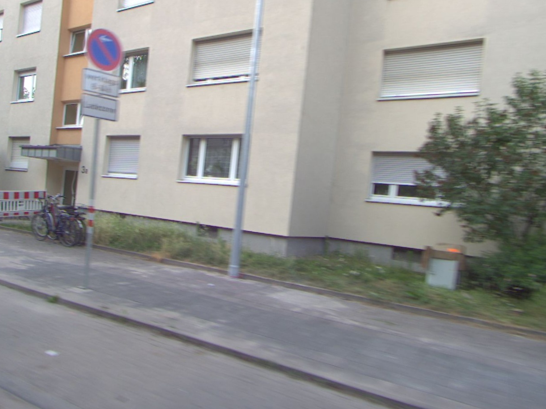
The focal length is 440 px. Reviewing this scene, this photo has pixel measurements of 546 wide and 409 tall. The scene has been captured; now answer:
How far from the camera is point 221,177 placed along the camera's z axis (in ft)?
43.0

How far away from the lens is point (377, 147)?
12928 mm

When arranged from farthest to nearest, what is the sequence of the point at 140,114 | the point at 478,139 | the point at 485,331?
the point at 140,114 > the point at 478,139 > the point at 485,331

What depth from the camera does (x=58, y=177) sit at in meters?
17.0

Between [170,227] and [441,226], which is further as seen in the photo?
[441,226]

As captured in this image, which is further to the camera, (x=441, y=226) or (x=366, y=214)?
(x=366, y=214)

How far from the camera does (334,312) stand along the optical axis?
22.5ft

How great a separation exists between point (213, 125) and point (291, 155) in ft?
8.80

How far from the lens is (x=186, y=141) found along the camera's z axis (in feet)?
43.9

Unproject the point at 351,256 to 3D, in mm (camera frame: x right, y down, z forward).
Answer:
(1978, 1293, 11609)

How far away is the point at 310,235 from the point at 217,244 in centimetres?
293

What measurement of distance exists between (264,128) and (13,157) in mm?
12695

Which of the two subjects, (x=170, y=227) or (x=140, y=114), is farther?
(x=140, y=114)

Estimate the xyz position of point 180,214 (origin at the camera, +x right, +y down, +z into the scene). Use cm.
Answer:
(-279, 30, 1306)

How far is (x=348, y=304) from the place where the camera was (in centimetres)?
760

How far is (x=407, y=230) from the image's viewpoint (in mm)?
12393

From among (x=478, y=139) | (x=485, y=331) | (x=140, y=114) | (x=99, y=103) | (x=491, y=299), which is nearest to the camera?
(x=99, y=103)

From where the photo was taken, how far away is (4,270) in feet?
23.1

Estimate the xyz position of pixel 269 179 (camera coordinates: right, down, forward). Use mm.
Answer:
(-117, -615, 11625)

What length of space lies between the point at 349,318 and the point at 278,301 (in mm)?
1139

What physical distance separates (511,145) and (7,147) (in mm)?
18329

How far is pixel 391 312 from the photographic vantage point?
7387mm

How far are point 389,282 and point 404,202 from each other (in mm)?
4114
